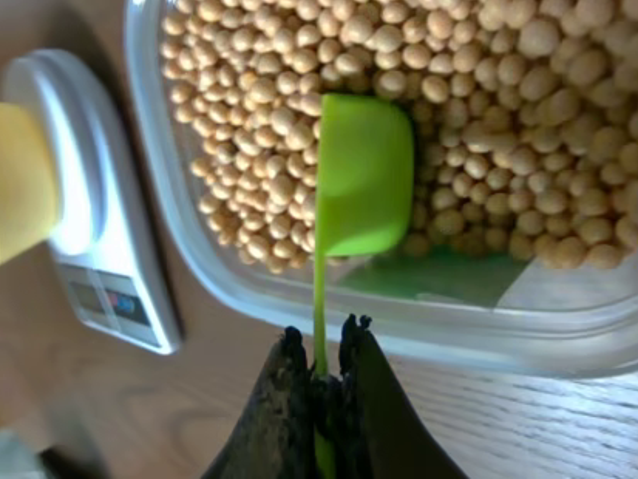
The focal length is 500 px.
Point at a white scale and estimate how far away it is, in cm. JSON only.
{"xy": [101, 240], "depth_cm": 34.8}
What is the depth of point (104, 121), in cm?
31.2
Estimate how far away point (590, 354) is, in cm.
8.6
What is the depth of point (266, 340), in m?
0.280
